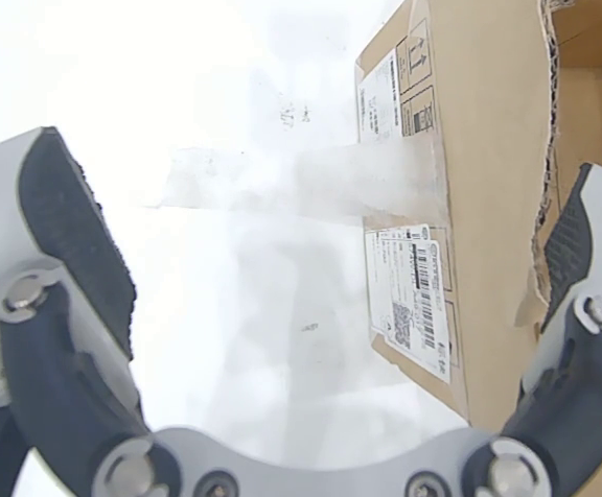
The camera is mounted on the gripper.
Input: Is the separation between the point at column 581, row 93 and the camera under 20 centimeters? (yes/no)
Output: no
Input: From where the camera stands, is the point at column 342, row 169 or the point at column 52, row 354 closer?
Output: the point at column 52, row 354
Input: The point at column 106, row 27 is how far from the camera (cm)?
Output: roughly 36.3 centimeters
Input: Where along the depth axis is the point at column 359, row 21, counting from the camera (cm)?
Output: roughly 39.5 centimeters
